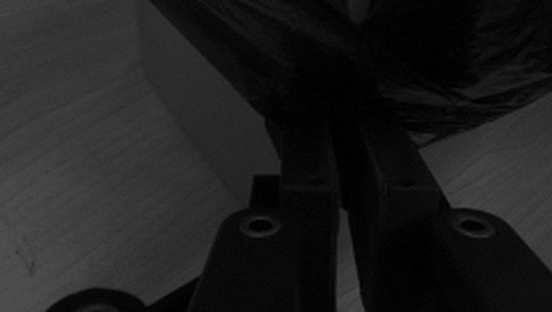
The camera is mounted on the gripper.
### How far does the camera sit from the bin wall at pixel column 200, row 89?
Around 0.179 m

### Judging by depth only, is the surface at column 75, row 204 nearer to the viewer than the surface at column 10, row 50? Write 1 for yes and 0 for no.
1

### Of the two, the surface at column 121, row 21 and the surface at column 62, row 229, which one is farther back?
The surface at column 121, row 21

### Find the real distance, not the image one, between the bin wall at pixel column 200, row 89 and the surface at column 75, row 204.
Around 0.065 m

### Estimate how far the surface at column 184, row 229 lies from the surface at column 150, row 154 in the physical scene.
Around 0.036 m

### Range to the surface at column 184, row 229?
Around 0.192 m

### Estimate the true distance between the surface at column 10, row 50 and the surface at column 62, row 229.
Around 0.091 m

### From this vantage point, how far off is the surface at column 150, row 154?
Around 0.205 m

